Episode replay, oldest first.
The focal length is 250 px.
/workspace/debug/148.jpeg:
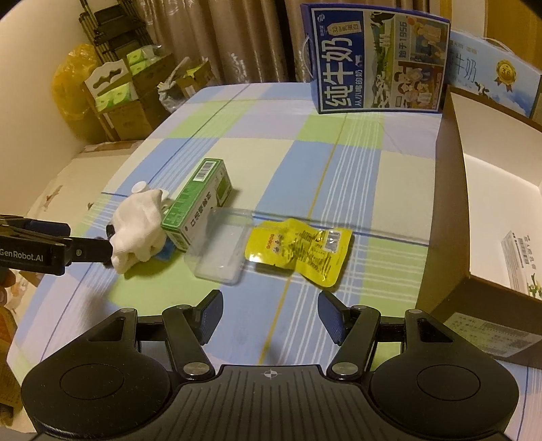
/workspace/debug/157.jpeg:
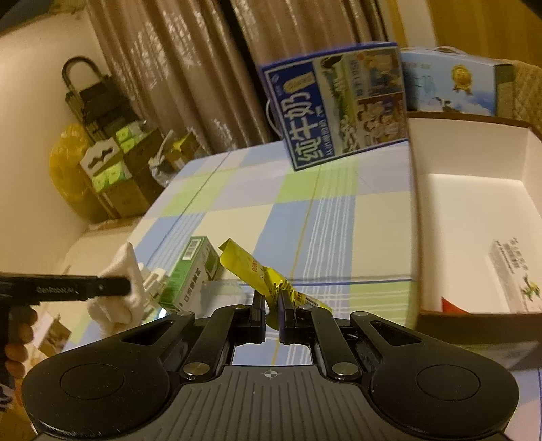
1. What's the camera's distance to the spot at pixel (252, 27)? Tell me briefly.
Roughly 1.066 m.
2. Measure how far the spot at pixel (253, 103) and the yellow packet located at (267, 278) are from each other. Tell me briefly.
Around 1.513 m, point to point.
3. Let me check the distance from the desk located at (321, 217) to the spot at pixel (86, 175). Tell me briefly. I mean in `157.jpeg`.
~1.466 m
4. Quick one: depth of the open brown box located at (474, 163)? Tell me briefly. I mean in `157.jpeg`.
Depth: 0.317 m.
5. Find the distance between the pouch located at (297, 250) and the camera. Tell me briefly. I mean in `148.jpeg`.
The camera is 0.265 m from the pouch located at (297, 250).
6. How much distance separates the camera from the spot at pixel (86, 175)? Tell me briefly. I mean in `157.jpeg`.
It's 1.206 m away.
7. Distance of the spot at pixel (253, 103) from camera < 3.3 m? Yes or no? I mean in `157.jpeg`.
yes
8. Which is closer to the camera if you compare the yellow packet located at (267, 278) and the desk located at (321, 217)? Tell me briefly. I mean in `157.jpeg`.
the yellow packet
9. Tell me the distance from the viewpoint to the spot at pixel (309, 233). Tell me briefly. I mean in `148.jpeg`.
0.287 m, roughly.
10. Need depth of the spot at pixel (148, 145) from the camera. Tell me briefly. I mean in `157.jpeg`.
About 1.232 m.
